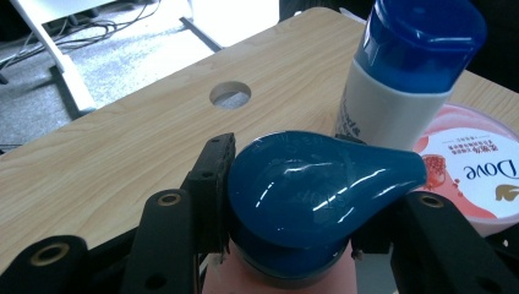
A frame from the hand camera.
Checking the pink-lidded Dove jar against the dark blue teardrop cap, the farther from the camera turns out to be the pink-lidded Dove jar.
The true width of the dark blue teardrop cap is 4.7 cm.
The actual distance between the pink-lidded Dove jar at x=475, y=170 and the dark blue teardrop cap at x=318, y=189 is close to 14.9 cm.
